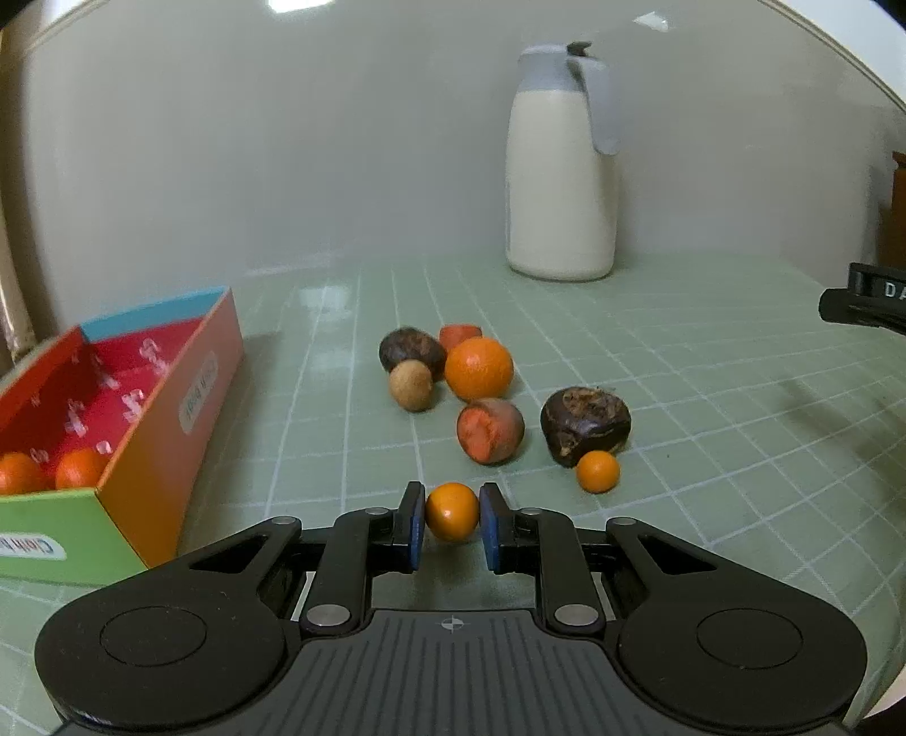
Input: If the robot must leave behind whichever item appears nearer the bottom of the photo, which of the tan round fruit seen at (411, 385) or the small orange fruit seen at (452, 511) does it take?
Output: The tan round fruit.
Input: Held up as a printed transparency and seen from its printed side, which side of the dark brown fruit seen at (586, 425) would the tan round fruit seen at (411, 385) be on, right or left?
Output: Left.
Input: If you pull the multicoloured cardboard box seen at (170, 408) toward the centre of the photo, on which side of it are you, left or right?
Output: Right.
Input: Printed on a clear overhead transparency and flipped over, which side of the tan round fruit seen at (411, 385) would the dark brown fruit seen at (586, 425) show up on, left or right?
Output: Left.
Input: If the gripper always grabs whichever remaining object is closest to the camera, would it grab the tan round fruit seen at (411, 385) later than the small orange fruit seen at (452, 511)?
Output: Yes.
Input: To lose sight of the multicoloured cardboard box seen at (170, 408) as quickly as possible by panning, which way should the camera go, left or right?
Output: Right.
